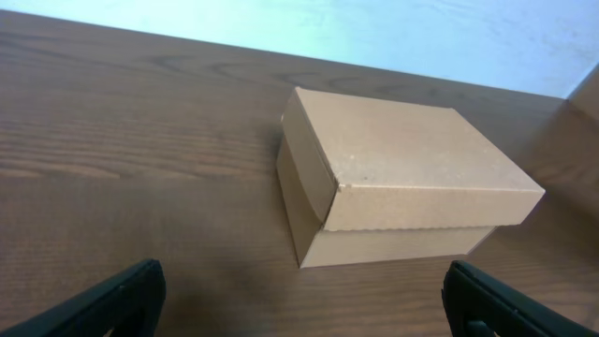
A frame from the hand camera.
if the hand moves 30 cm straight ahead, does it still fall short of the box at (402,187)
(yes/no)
No
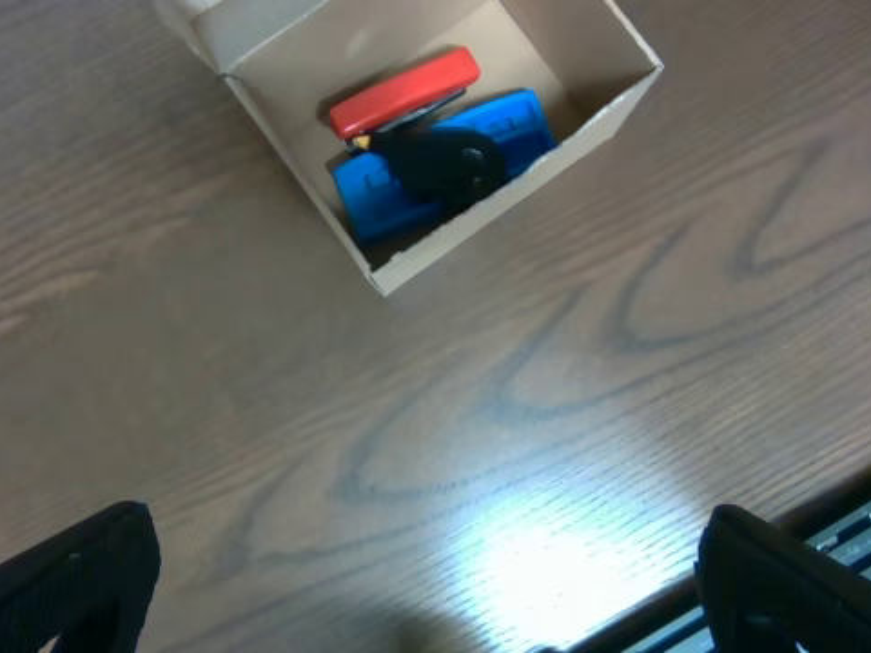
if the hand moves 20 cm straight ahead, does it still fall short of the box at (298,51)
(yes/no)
Yes
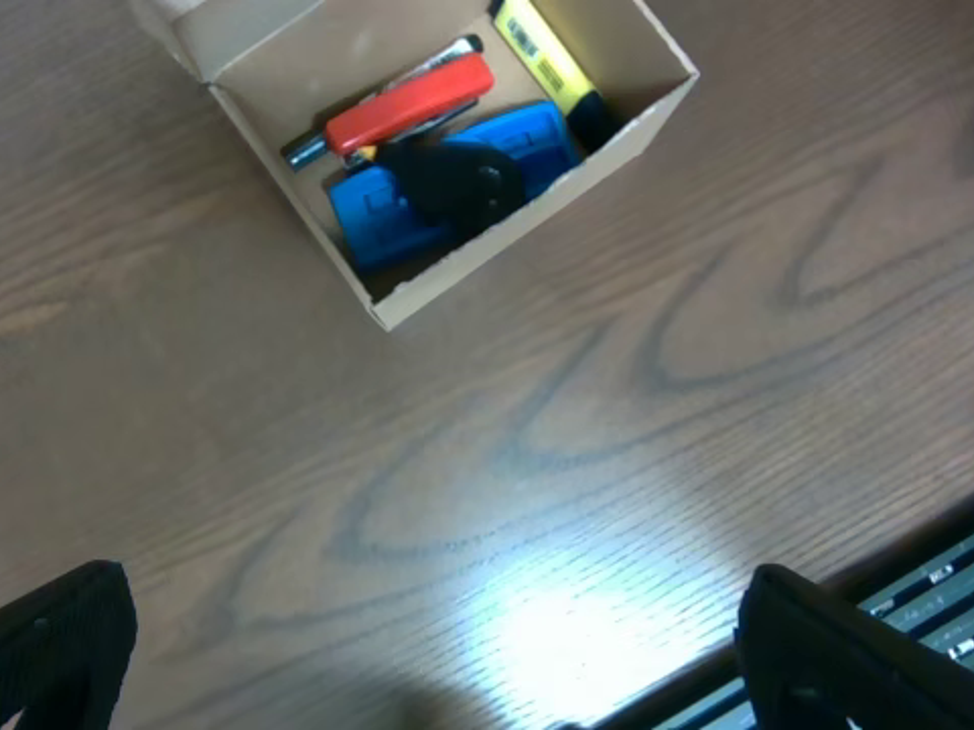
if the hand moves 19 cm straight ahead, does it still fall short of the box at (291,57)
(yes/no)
Yes
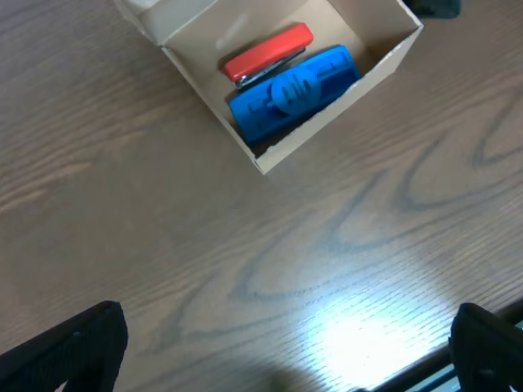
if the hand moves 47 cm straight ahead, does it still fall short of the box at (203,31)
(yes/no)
No
